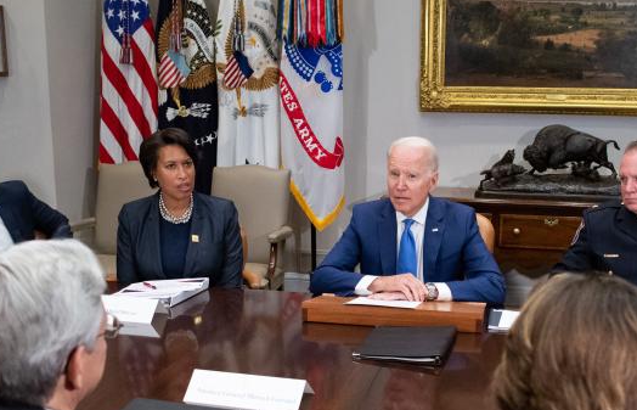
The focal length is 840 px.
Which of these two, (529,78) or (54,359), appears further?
(529,78)

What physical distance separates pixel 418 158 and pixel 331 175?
6.95 feet

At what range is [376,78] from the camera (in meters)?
5.21

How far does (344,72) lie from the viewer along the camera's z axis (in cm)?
525

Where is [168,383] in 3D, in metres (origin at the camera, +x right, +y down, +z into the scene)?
(-0.36, 0.43, 2.00)

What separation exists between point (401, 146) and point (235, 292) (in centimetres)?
77

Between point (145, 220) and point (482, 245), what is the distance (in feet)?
4.21

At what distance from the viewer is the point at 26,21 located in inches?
192

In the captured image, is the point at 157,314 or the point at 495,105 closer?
the point at 157,314

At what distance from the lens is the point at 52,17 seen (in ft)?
16.2

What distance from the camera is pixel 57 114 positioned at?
5003mm

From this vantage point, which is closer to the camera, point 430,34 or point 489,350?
point 489,350

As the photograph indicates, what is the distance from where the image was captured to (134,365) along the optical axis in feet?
7.01

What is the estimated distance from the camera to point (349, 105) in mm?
5267

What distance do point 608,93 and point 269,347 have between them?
3.22 m

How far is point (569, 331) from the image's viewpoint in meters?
0.91

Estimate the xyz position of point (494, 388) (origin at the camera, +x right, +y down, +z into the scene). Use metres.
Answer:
(0.22, 0.22, 1.00)

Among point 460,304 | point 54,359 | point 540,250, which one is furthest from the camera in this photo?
point 540,250

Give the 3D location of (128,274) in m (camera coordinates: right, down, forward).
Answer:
(-0.72, 0.27, 3.23)

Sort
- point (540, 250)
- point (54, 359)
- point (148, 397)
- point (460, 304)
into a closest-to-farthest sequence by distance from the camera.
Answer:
point (54, 359), point (148, 397), point (460, 304), point (540, 250)

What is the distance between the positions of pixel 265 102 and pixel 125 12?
0.99m

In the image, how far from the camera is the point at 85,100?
5326 mm

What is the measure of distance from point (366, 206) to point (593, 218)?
852 mm
